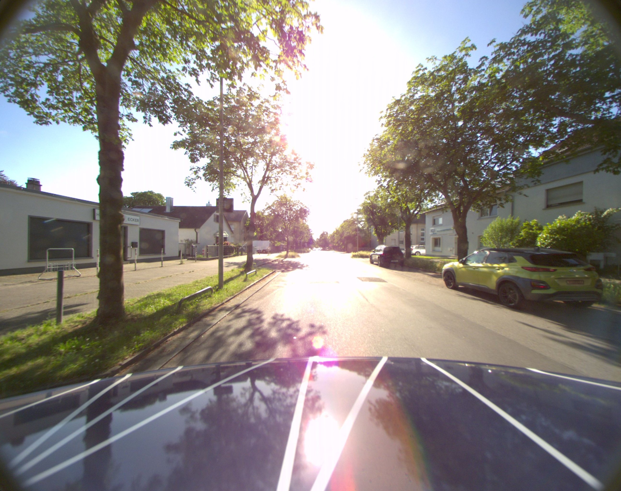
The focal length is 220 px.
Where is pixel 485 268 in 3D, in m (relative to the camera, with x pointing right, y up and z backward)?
(5.20, -0.61, -6.55)

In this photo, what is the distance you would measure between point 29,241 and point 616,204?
28.5 meters

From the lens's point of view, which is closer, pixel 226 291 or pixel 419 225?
pixel 226 291

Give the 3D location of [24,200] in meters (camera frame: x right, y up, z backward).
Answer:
(-11.77, 1.94, -8.93)

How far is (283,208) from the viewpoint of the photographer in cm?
2555

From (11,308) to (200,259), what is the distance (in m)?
13.8

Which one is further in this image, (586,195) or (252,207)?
(586,195)

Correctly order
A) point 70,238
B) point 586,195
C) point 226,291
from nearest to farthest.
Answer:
point 226,291, point 70,238, point 586,195

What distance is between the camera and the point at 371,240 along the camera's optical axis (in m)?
59.6

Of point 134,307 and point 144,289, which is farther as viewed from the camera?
point 144,289

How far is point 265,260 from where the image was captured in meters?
22.2

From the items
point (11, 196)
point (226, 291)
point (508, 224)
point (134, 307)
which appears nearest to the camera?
point (134, 307)

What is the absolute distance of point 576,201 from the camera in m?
13.8

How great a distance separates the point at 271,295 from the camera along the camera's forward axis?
7.59m

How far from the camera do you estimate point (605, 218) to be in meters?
11.8

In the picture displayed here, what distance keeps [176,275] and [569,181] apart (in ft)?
79.1

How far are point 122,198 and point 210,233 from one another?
5582 cm

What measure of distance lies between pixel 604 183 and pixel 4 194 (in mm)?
28584

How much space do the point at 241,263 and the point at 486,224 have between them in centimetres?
2240

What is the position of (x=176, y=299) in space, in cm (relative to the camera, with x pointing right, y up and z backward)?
(-377, -143, -607)

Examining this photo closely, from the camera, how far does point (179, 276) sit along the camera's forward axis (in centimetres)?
1053

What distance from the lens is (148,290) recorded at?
7.43 m

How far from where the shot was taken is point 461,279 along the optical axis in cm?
766
